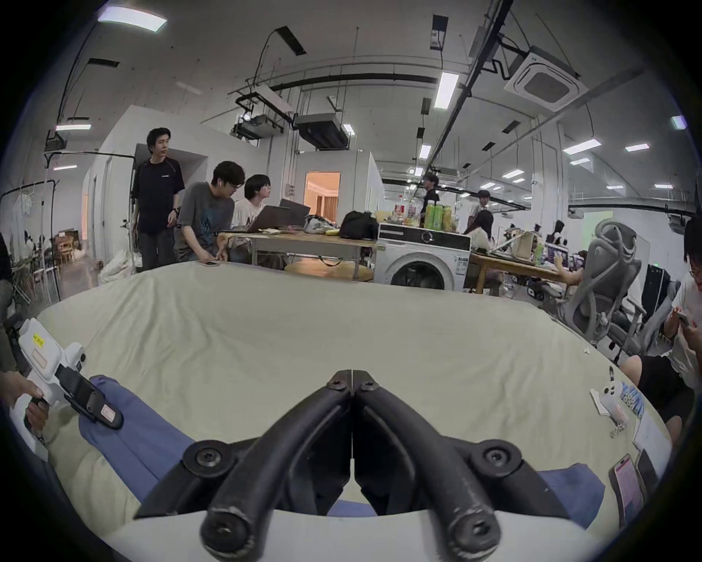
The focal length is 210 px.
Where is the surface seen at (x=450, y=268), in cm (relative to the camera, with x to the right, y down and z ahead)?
(60.9, -7.8, 118.0)

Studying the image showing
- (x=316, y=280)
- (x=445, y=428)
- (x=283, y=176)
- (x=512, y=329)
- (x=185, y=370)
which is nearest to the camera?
(x=445, y=428)

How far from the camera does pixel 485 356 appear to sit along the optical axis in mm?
397

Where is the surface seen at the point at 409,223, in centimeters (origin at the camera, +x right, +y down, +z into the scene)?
(39.9, -40.0, 135.4)

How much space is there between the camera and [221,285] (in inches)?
27.30

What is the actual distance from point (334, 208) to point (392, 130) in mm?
3924

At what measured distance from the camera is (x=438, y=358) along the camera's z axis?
0.396 metres

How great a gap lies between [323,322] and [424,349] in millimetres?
256

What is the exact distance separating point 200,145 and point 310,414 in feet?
17.894

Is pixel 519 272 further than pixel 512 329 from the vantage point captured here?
Yes

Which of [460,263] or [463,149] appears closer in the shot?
[460,263]

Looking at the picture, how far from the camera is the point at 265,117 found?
12.819ft

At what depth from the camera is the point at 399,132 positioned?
6331mm

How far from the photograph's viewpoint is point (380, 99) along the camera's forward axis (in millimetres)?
4711

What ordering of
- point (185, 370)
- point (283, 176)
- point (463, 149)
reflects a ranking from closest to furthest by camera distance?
point (185, 370) → point (283, 176) → point (463, 149)

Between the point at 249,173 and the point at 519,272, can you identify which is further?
the point at 249,173

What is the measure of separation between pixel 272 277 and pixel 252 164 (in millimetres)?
5751

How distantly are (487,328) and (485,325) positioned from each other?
2.7 centimetres

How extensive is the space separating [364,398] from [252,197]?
1.898 meters

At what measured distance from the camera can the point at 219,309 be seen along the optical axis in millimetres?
503

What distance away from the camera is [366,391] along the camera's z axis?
0.080 metres

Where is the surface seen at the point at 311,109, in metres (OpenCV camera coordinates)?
(-1.207, -5.278, 4.882)

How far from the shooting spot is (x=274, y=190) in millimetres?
5448
